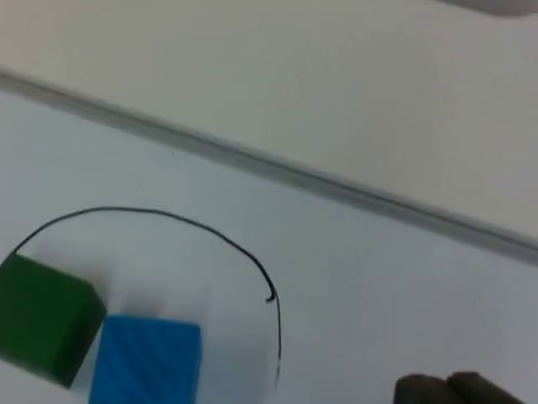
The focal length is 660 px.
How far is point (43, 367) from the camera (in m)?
0.322
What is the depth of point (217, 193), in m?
0.410
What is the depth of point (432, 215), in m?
0.398
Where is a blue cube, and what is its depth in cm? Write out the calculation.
Location: (148, 365)
Endpoints: (95, 366), (197, 380)
Size in pixels = sqrt((197 - 95)**2 + (380 - 366)**2) = 103 px
Real size ~ 4.9 cm
Depth = focal length * real size / size in pixels = 660 * 4.9 / 103 = 31.4 cm
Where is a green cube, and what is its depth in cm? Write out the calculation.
Location: (38, 318)
Endpoints: (16, 364), (59, 272)
Size in pixels = sqrt((59 - 16)**2 + (364 - 272)**2) = 102 px
Real size ~ 4.9 cm
Depth = focal length * real size / size in pixels = 660 * 4.9 / 102 = 31.7 cm
